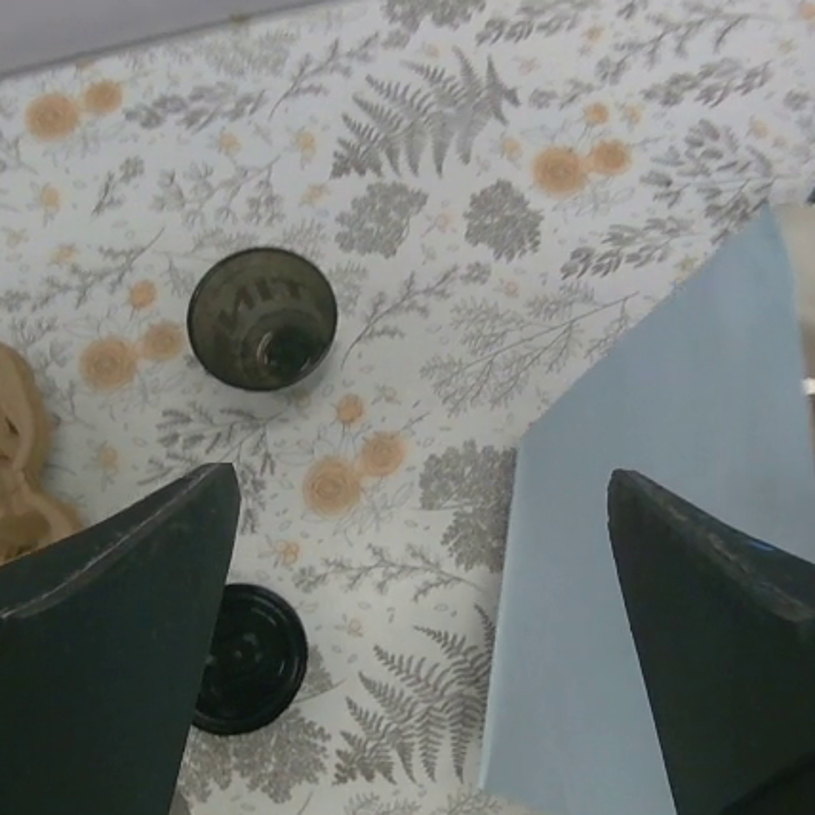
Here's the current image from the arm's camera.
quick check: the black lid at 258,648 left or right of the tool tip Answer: Pretty sure it's left.
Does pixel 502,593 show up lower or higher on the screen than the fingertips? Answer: Pixel 502,593 is lower in the picture.
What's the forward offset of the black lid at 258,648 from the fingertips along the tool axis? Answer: About 9.5 cm, forward only.
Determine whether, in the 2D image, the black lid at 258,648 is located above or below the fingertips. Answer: In the 2D image, the black lid at 258,648 is below the fingertips.
